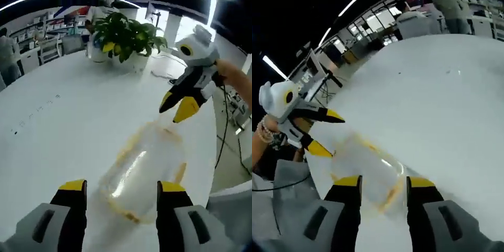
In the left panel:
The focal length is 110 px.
Input: Along the viewing direction, how far away is the point at (107,219)? (in centimeters) Round it. Tell me briefly.
Output: Depth: 16 centimeters.
Input: Need depth of the potted plant at (123,37) from the camera. (in centimeters) Round it. Answer in a sentence.
Output: The camera is 38 centimeters from the potted plant at (123,37).
Input: Check whether the distance from the camera to the point at (116,99) is below 20 centimeters.
Output: No
Input: Measure the straight-line distance from the potted plant at (123,37) to the point at (107,219). (in centimeters) Round it. Tell me briefly.
Output: Roughly 62 centimeters in a straight line.
Input: Does the camera see the point at (85,150) from a shorter distance than the point at (139,85)?
Output: Yes
